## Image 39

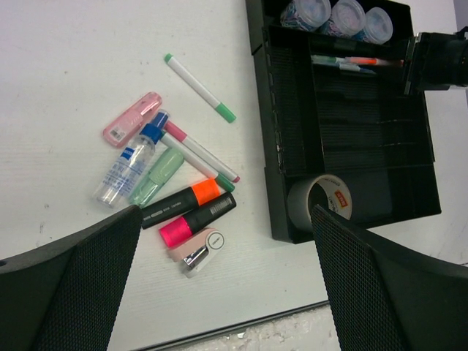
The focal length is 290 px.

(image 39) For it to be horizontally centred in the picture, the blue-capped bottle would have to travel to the right.
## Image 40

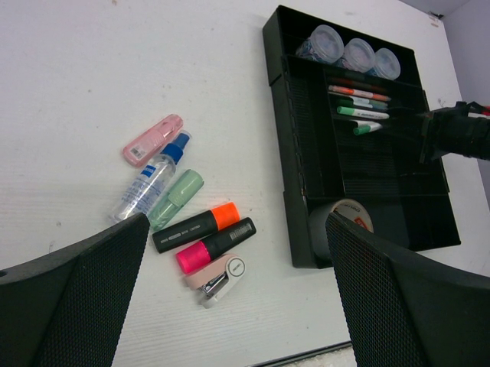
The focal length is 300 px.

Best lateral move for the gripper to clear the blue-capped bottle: right.
